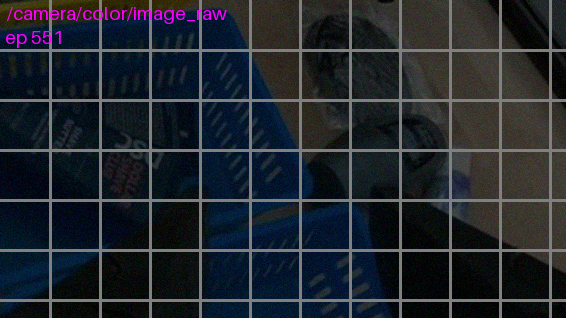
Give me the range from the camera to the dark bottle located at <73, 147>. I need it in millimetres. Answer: That's 219 millimetres.
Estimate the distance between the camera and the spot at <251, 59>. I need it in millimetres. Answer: 266 millimetres or so.
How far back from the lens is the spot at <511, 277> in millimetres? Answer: 70 millimetres from the camera.
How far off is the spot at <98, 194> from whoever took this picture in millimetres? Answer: It's 220 millimetres away.
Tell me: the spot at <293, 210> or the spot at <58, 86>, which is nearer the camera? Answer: The spot at <58, 86> is nearer.
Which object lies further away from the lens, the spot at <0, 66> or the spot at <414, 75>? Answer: That would be the spot at <414, 75>.
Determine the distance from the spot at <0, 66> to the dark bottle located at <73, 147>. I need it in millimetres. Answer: Close to 57 millimetres.
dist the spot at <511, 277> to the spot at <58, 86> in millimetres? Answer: That's roughly 240 millimetres.
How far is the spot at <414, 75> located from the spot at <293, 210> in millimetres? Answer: Straight line: 155 millimetres.
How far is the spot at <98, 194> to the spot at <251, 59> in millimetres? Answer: ~101 millimetres
